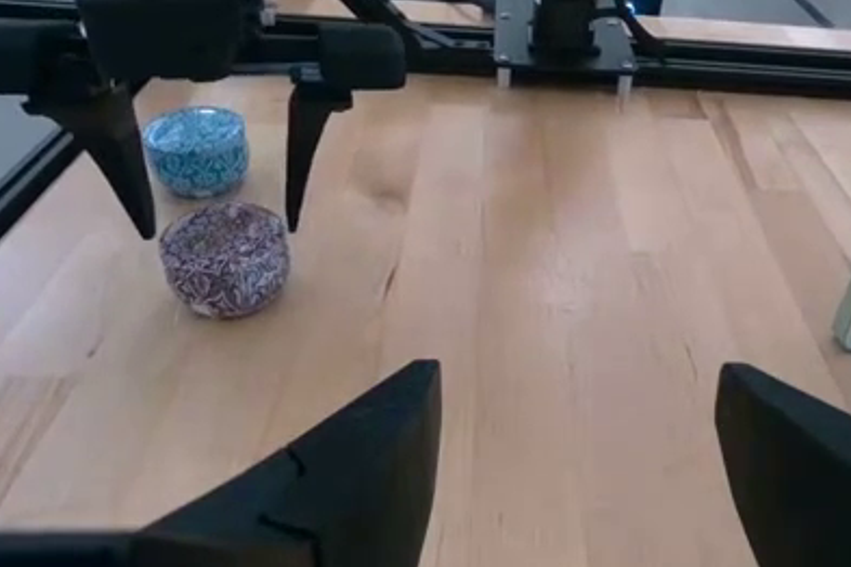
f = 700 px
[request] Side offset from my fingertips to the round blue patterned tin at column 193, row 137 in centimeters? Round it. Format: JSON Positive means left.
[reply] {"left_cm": 22}
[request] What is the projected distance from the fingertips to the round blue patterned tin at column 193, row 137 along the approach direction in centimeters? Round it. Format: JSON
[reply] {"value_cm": 35}
